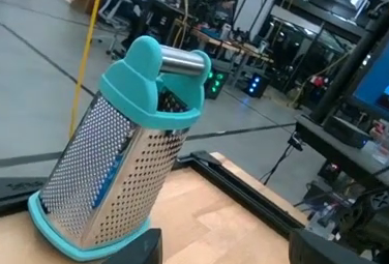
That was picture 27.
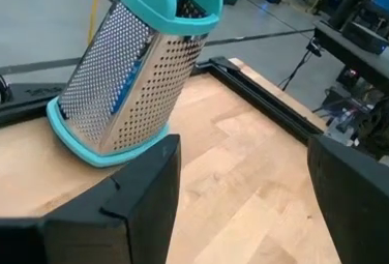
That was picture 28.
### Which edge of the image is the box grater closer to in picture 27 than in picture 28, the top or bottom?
bottom

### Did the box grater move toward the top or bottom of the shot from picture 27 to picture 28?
top

